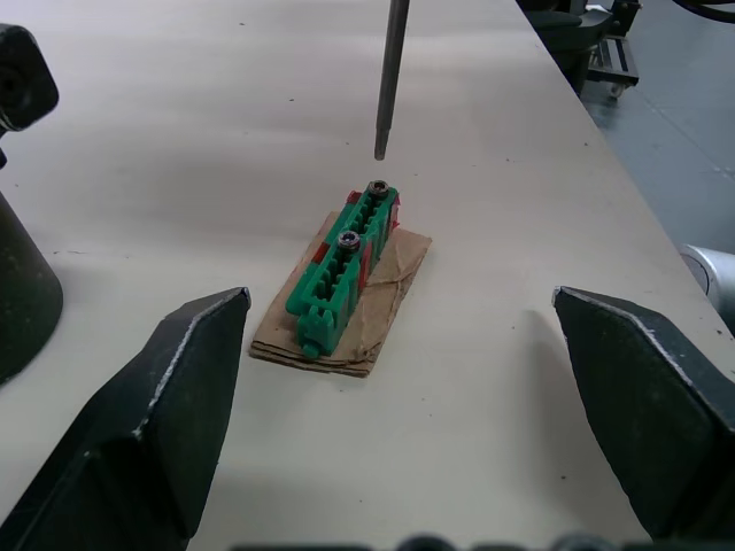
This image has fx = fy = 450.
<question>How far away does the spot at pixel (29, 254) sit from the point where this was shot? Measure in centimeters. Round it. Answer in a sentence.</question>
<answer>The distance from the camera to the spot at pixel (29, 254) is 9 centimeters.</answer>
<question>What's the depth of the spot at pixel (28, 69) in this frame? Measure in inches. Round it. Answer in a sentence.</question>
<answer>The spot at pixel (28, 69) has a depth from the camera of 3 inches.</answer>
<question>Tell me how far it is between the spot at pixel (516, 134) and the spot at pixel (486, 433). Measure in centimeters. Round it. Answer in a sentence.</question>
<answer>A string stretched from the spot at pixel (516, 134) to the spot at pixel (486, 433) would measure 12 centimeters.</answer>
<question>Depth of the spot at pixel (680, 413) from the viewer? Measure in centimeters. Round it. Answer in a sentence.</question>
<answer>The camera is separated from the spot at pixel (680, 413) by 6 centimeters.</answer>
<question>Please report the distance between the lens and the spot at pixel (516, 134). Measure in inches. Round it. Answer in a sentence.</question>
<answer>The estimated depth of the spot at pixel (516, 134) from the camera is 7 inches.</answer>
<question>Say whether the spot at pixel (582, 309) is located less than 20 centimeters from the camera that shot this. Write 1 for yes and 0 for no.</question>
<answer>1</answer>
